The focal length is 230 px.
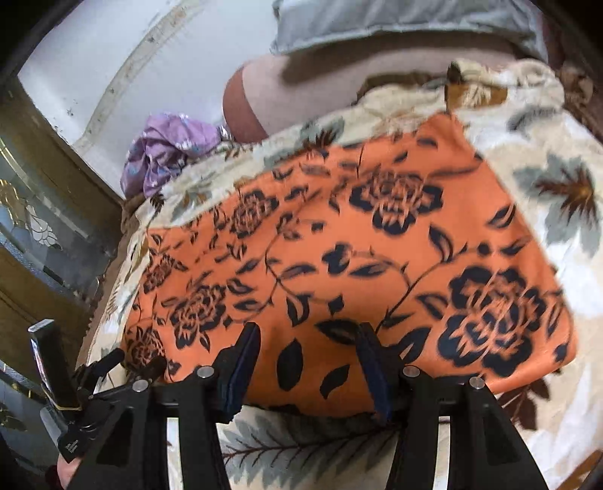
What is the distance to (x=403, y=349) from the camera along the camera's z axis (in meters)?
0.115

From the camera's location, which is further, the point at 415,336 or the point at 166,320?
the point at 166,320

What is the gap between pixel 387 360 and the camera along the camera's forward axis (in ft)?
0.266

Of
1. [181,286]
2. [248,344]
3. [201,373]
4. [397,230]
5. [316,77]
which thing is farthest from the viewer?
[316,77]

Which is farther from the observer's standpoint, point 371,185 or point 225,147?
point 225,147

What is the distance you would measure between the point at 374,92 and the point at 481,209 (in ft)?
1.071

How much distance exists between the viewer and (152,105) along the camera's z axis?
0.580 metres

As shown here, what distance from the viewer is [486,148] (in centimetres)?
16.7

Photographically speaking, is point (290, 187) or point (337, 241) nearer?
point (337, 241)

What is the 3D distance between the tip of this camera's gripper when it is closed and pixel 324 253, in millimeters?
64

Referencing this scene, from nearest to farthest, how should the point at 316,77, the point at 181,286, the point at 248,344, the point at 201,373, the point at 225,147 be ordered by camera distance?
the point at 201,373 → the point at 248,344 → the point at 181,286 → the point at 316,77 → the point at 225,147

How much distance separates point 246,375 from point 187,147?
547 mm

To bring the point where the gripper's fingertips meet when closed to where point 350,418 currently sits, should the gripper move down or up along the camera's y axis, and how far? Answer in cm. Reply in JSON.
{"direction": "down", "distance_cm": 6.2}

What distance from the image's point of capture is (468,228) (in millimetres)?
128

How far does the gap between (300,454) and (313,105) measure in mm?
508

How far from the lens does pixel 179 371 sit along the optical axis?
17.0 cm

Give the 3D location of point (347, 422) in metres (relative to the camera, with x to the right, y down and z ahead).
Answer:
(0.027, 0.101, 0.119)

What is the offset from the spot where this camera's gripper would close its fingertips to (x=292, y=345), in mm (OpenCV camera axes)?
(-9, 16, 12)

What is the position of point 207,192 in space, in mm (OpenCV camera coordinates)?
(-196, -143, 412)

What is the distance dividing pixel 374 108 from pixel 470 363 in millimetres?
377

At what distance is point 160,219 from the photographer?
44.5 centimetres

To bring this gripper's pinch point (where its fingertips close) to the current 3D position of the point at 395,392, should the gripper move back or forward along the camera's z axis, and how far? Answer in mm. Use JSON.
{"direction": "back", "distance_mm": 64}

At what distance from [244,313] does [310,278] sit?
0.059m

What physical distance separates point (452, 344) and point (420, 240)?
0.240ft

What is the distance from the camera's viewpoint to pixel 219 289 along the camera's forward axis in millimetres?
203

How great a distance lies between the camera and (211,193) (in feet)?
1.304

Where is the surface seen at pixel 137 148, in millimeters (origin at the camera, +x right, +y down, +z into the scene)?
(-453, -312, 438)
